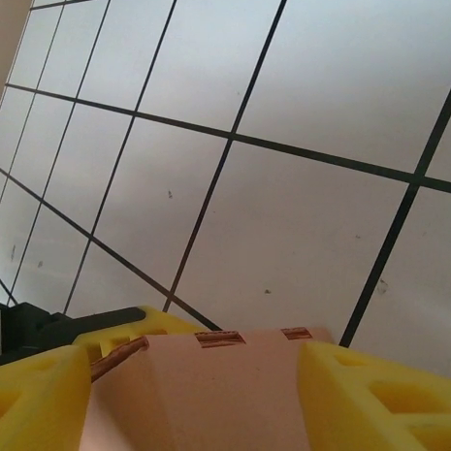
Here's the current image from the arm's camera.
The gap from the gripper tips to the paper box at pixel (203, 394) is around 11 mm.
